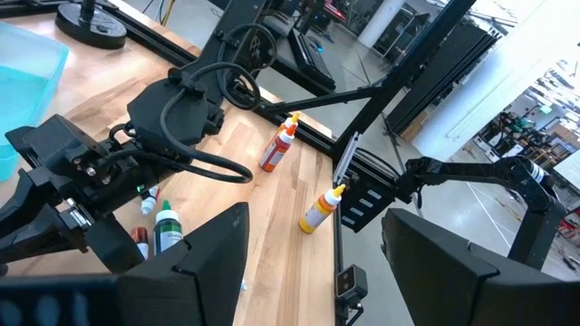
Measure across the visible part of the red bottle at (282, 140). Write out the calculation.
Real span ≈ 11.4 cm
Endpoints: (262, 169), (294, 124)
Apparent span = √((294 − 262)² + (169 − 124)²) = 55 px
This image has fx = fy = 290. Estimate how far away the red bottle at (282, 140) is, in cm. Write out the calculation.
Depth = focal length × real span ÷ apparent span = 290 × 11.4 ÷ 55 = 60.1 cm
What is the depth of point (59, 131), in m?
0.232
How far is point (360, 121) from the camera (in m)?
0.746
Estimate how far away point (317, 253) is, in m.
0.530
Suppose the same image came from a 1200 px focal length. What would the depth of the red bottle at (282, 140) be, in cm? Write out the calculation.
Depth = focal length × real span ÷ apparent span = 1200 × 11.4 ÷ 55 = 248.7 cm
